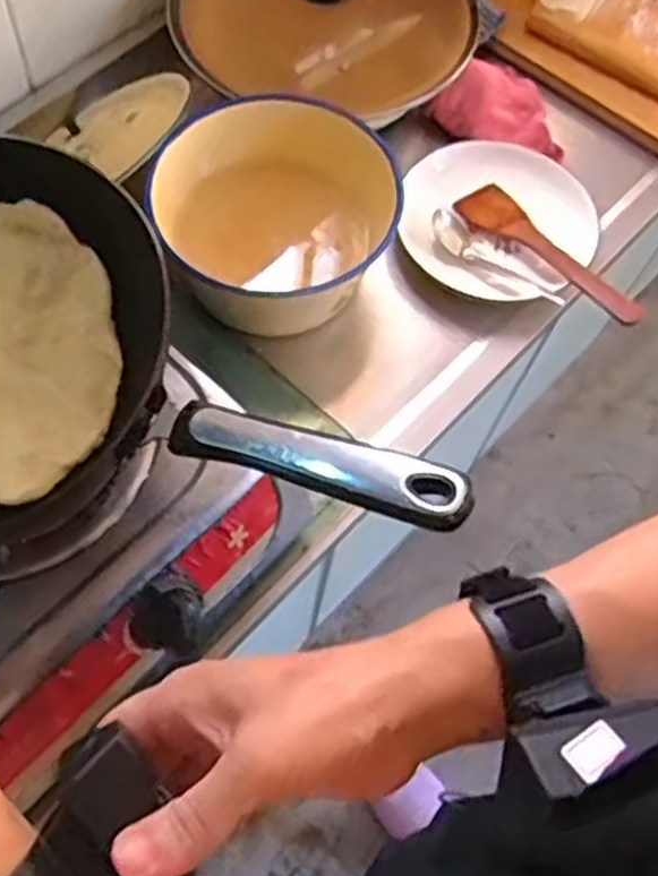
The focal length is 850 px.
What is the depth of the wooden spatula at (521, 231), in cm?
84.6
